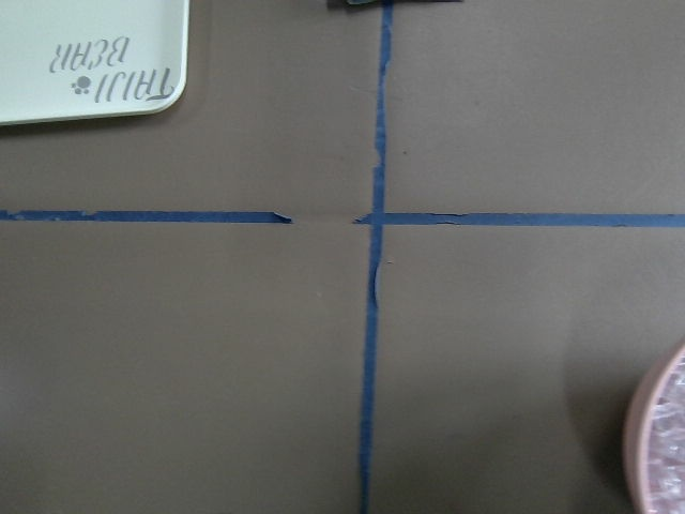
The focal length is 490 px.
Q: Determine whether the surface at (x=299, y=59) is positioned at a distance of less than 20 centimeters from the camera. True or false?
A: False
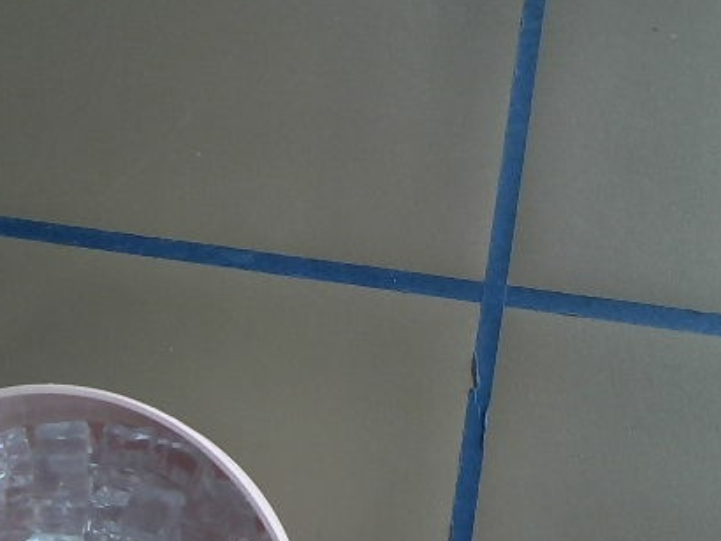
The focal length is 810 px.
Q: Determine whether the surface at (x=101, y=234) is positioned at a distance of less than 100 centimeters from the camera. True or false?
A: True
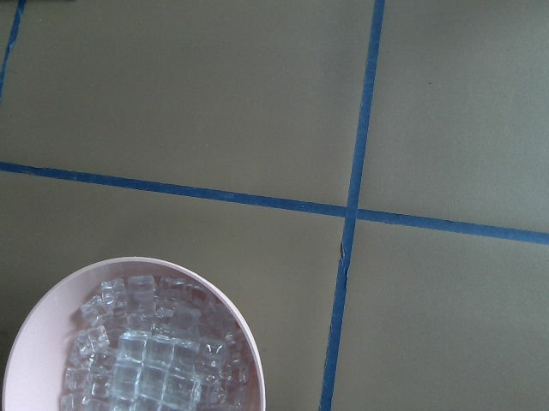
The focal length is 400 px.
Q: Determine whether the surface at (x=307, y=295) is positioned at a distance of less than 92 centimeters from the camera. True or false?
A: True
